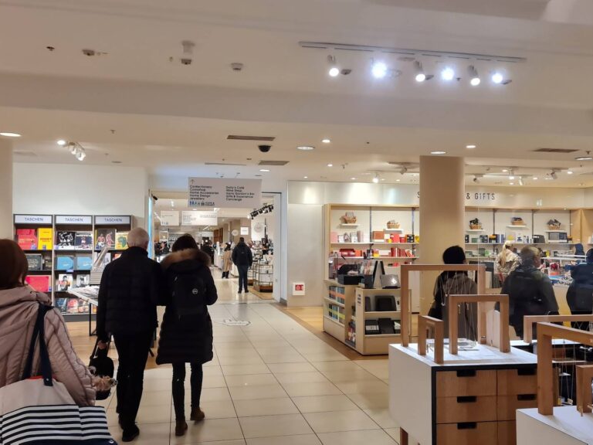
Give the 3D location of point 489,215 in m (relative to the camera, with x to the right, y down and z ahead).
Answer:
(4.57, -0.17, 13.41)

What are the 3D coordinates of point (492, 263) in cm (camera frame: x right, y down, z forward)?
(279, 58, 805)

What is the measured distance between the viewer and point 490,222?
13.4m

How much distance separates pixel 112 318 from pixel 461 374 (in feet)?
8.38

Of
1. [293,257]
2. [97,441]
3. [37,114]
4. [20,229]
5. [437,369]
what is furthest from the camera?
[293,257]

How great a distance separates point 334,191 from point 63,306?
6.10m

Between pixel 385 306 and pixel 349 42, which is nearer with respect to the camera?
pixel 349 42

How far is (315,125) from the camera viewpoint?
5.90 metres

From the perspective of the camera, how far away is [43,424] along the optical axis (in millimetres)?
1959

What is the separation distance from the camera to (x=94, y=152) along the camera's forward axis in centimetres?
936

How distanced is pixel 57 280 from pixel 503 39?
30.2 ft

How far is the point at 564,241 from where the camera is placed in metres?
13.5

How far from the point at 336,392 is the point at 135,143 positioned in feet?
12.2

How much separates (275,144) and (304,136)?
1.97ft

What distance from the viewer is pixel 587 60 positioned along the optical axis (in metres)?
4.52

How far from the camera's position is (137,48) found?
4402mm

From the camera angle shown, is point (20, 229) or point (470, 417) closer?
point (470, 417)

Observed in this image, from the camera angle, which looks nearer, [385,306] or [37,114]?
[37,114]

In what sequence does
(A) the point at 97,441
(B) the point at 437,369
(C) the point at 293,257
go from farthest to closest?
(C) the point at 293,257
(B) the point at 437,369
(A) the point at 97,441

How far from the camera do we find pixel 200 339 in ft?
15.0

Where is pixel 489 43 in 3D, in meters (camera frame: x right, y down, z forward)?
(1.44, -1.33, 4.20)

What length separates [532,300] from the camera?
18.0 feet

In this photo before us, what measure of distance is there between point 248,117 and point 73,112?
1.60 meters
